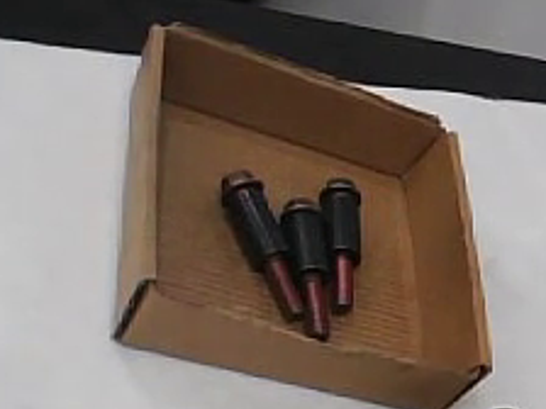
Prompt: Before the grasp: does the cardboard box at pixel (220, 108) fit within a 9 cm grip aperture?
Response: nope

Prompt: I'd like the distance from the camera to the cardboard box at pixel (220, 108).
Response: 57.3 cm

